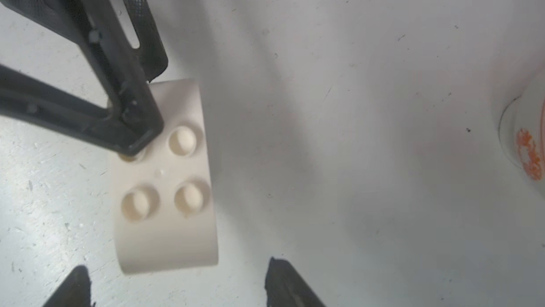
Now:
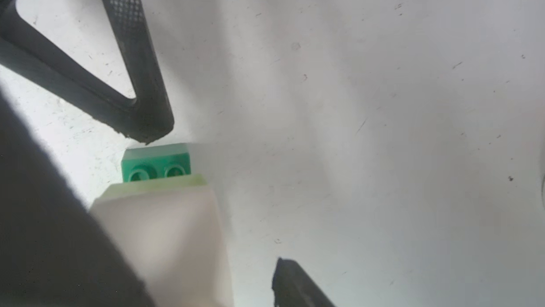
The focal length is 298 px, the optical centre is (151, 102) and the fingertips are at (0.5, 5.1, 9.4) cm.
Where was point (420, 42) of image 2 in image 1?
[367, 22]
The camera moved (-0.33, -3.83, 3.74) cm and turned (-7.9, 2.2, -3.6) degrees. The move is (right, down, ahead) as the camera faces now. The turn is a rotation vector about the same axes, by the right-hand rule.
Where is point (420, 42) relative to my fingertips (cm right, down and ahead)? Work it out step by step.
Match in image 1: (367, 22)
Lens distortion: small
Without the rotation = (367, 22) rotated by (7.9, -2.2, 3.6) degrees = (365, -7)
Shift in x = 365 - 420 = -55 px
Pixels from centre = 365 - 151 = 214 px
Depth = (focal length * move right - pixels from centre * move ahead) / shift = (298 * (-0.33) - 214 * 3.74) / (-55) = (-98.34 - 800.36) / (-55) = -898.7 / (-55) = 16.3 cm
Right of the camera: about 14.8 cm
Down from the camera: about -3.1 cm
From the fingertips = (right, down, depth) - fingertips = (14.8, -3.1, 16.3) - (0.5, 5.1, 9.4) = (14.3, -8.2, 6.9) cm
Between the fingers? no
